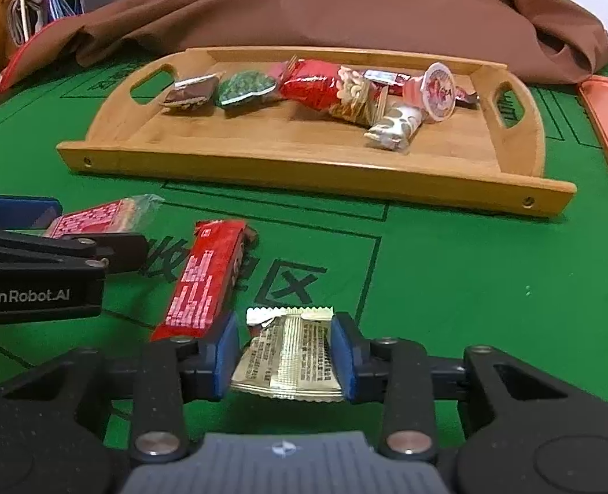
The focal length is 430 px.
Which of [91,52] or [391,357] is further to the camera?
[91,52]

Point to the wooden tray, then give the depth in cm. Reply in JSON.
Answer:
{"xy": [291, 171], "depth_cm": 26.9}

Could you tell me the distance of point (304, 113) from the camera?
35.2 cm

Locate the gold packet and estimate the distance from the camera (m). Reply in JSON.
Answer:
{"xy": [291, 356], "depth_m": 0.134}

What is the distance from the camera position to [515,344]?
0.19m

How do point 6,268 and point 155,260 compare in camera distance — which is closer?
point 6,268

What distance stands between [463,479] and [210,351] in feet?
0.22

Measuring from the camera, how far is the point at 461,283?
217 mm

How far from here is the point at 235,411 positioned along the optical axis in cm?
16.8

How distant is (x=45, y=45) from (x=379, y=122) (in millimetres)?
502

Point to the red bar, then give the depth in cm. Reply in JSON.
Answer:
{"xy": [207, 287], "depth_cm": 20.2}

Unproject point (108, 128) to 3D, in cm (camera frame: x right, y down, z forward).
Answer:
(-16.2, -9.7, 32.3)

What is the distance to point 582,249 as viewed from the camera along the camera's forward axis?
0.753ft

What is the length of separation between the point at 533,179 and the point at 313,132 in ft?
0.55

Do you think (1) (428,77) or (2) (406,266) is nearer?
(2) (406,266)

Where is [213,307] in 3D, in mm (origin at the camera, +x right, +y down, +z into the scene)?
(-41, 28, 192)

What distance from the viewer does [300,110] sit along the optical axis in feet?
1.17

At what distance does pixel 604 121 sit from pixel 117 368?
0.47 meters

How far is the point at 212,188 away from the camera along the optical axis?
29.0 centimetres

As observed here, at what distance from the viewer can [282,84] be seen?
322mm
